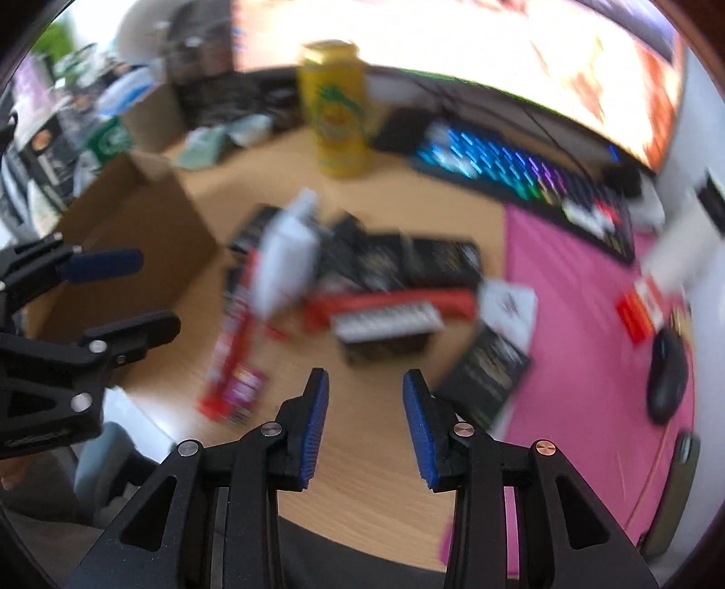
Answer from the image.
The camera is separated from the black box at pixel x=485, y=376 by 17.0 centimeters.
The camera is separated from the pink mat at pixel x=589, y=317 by 20.2 centimeters.
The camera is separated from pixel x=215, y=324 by 23.0 centimeters.
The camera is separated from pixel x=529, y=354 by 19.6 centimeters.
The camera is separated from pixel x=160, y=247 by 19.5 centimeters.
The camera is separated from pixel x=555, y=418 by 17.0 centimeters.
